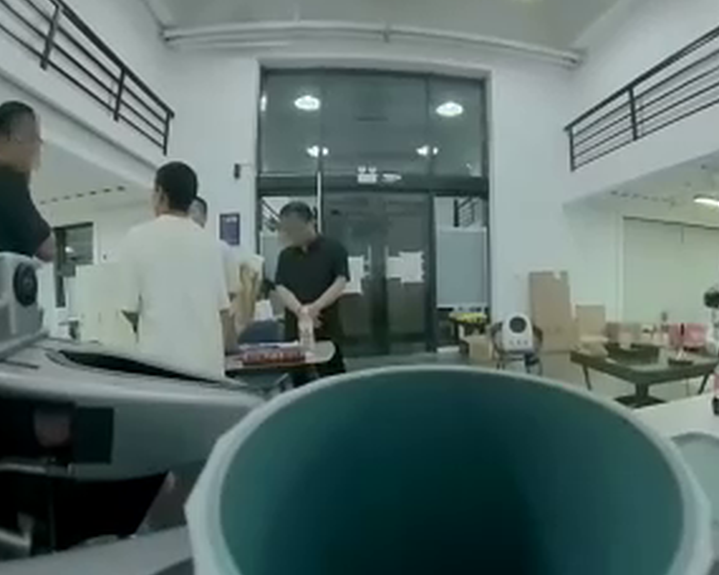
Question: Is distance camera to the spot at (339,200) smaller than 30 feet? True or false?
Answer: True

Question: How far are the spot at (483,319) and the spot at (167,187) from each other? Answer in feet.
Answer: 16.0

Question: Please report the distance between the lens and the spot at (508,11). Answer in feet.
Answer: 15.3

Question: Determine the distance from the spot at (339,200) to the spot at (334,147). Answer in feet.
Answer: 2.7

Question: Checking: how far is the spot at (483,319) from my camera right now? Answer in feet.
Answer: 18.3

Question: Out of the spot at (167,187) and the spot at (631,152), which is closer in?
Answer: spot at (167,187)

